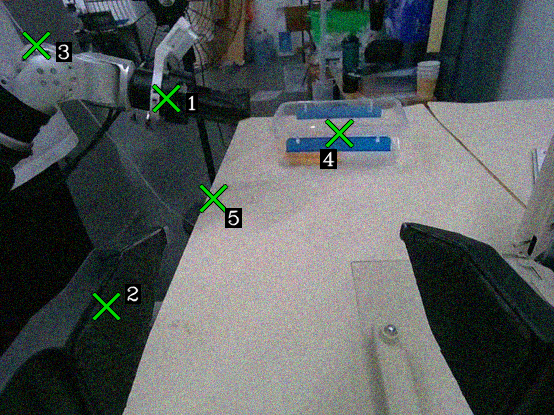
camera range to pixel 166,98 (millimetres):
379
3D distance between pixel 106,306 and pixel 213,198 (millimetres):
403
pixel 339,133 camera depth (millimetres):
472
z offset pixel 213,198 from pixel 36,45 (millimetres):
137
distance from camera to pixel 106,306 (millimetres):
63
